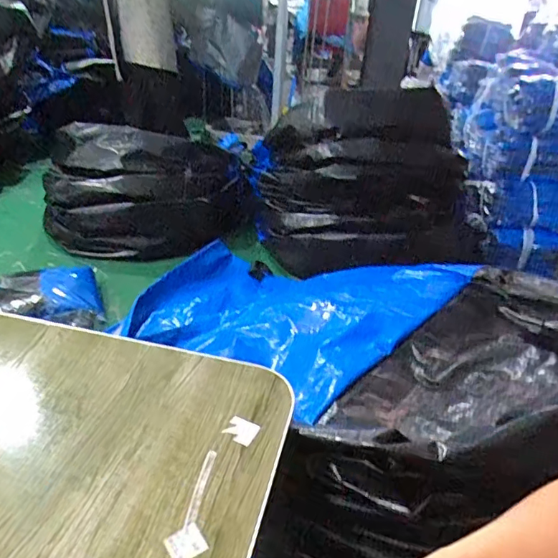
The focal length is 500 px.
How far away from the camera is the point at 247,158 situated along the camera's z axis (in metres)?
1.96

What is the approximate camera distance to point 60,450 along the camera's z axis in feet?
1.65

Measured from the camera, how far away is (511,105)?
180.3 centimetres

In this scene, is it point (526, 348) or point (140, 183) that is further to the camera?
point (140, 183)

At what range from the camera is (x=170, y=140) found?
1737 mm

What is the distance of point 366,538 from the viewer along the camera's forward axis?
1.782 feet

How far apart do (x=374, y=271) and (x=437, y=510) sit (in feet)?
2.35

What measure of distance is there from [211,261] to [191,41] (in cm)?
167.5

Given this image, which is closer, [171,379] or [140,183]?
[171,379]

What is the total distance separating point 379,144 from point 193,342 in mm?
876

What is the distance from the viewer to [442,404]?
743mm

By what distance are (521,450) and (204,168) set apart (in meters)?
1.48

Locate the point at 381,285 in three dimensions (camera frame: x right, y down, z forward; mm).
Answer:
(224, 15, 1088)

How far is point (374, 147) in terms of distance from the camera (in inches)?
59.94

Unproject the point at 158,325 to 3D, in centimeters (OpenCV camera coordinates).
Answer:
(-28.7, 11.2, 119.5)

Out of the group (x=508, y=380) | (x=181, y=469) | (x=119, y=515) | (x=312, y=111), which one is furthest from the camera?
(x=312, y=111)

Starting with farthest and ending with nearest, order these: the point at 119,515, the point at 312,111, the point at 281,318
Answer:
the point at 312,111
the point at 281,318
the point at 119,515

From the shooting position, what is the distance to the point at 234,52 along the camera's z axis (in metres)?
2.71

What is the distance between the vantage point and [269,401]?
58.2 centimetres

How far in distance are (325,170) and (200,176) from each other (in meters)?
0.47

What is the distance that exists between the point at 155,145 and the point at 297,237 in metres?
0.58

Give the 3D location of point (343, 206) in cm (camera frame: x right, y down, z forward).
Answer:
(22.7, -25.5, 174.9)

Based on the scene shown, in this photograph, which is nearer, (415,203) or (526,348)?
(526,348)
